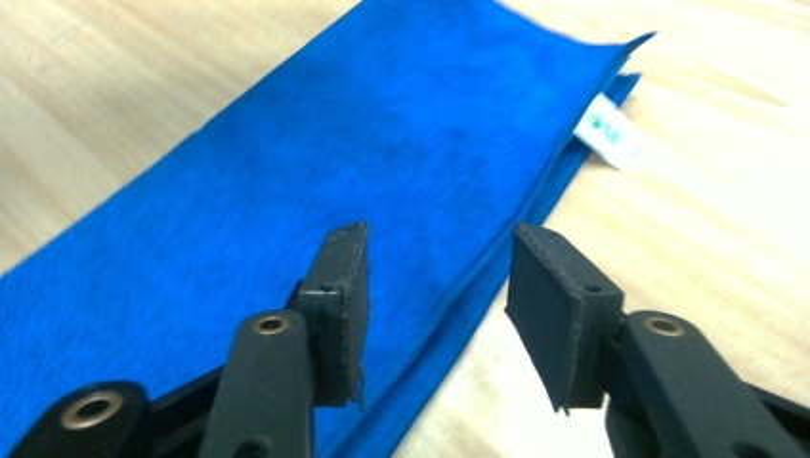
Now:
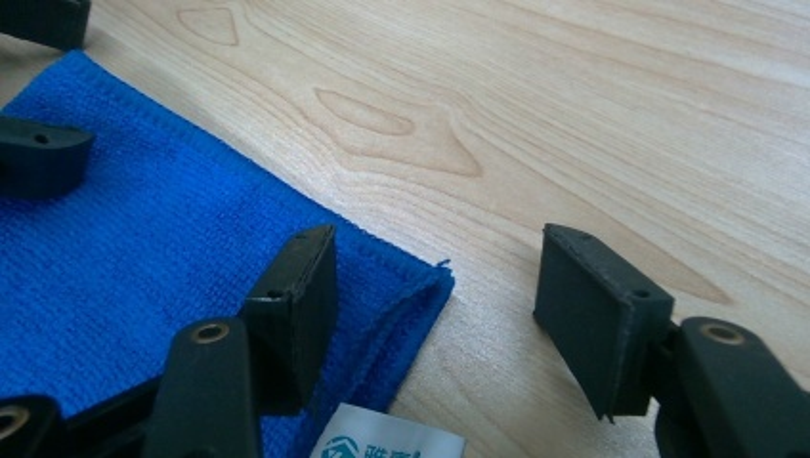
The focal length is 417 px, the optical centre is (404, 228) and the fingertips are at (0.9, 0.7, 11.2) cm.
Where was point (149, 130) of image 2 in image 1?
[433, 7]
